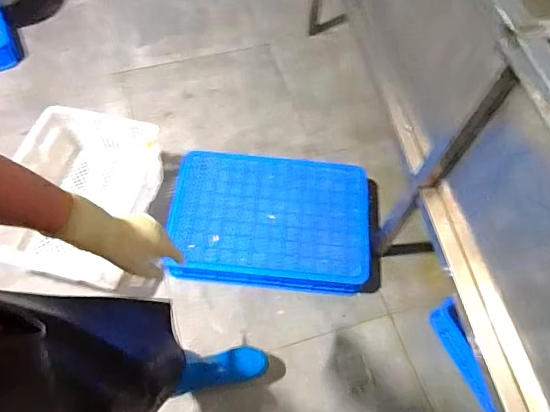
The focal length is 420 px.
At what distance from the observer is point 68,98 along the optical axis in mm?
1551

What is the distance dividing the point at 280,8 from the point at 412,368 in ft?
4.98

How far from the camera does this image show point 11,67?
5.202 ft

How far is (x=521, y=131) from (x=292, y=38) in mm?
1247

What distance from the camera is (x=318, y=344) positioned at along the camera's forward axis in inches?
44.85

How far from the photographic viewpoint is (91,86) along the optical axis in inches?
62.44

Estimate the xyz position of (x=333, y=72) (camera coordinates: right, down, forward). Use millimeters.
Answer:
(221, -503, 1625)

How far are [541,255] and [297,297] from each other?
64.7cm

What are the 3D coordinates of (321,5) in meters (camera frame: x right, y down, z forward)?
(0.181, -0.781, 1.693)

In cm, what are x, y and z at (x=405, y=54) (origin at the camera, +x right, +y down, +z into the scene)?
(33.7, -39.3, 112.2)

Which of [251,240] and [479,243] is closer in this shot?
[479,243]

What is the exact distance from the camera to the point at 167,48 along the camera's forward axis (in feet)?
5.38

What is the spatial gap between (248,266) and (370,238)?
380 mm

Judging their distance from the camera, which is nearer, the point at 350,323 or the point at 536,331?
the point at 536,331

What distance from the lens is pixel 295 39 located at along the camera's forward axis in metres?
1.76

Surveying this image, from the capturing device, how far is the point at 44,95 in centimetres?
157.0

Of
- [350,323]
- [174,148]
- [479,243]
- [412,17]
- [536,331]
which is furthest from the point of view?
[174,148]

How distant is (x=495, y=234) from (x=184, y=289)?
0.82 m

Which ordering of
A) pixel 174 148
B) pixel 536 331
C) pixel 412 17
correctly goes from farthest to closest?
pixel 174 148
pixel 412 17
pixel 536 331

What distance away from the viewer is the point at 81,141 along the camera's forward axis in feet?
4.25

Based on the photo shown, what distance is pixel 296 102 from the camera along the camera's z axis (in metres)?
1.57

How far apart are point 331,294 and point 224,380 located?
38.9cm

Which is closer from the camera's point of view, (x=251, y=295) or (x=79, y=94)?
(x=251, y=295)
